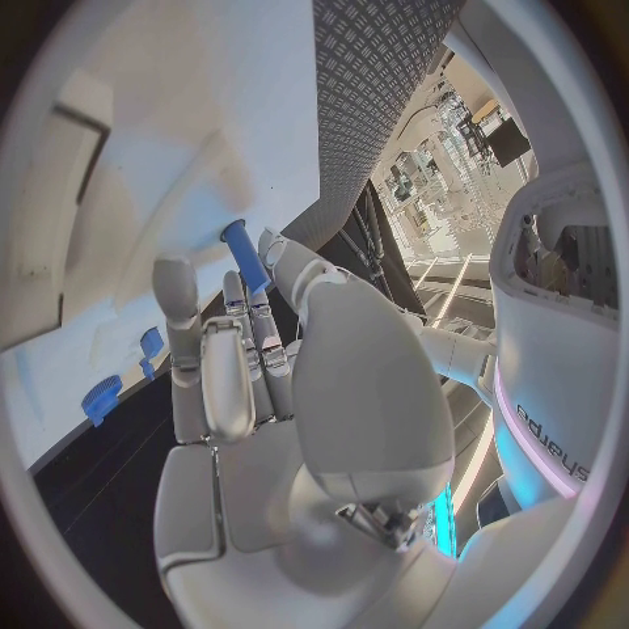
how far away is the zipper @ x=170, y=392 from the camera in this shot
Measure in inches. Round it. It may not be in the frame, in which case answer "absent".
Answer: absent
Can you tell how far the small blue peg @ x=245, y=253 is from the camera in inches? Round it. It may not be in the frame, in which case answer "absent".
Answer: 4
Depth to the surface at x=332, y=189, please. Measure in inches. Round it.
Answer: 8
